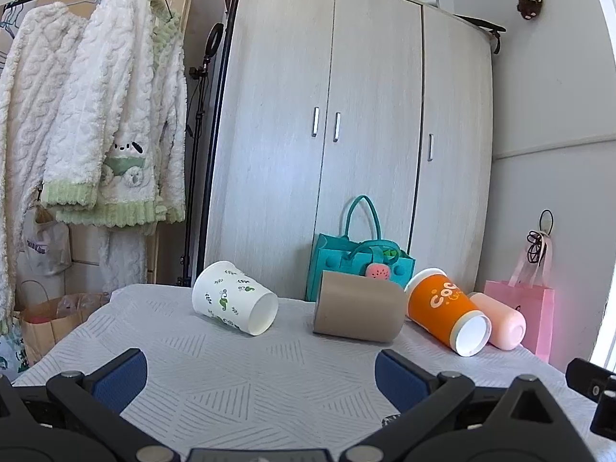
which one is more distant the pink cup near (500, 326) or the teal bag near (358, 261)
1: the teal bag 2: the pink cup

1: the teal bag

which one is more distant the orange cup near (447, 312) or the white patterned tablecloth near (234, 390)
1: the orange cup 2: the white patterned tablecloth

1: the orange cup

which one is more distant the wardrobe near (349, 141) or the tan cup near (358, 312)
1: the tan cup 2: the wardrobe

2: the wardrobe

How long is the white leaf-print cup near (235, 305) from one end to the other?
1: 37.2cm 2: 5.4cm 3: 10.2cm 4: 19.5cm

3: 10.2cm

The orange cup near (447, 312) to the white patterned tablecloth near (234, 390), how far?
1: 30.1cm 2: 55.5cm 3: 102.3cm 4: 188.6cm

1: 30.1cm

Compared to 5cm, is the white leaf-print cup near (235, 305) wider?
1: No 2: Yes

2: Yes

